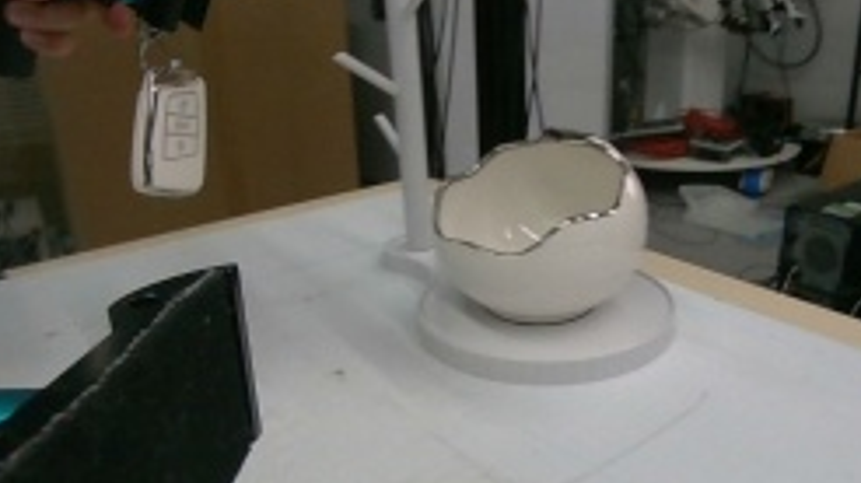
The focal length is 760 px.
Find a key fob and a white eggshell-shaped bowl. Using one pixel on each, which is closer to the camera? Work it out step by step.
Key fob: at (169, 148), depth ≈ 38.0 cm
White eggshell-shaped bowl: at (533, 267), depth ≈ 42.5 cm
Comparison: 38.0 < 42.5
Closer: key fob
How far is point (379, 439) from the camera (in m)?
0.38
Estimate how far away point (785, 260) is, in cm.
172.0
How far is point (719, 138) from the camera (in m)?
3.06
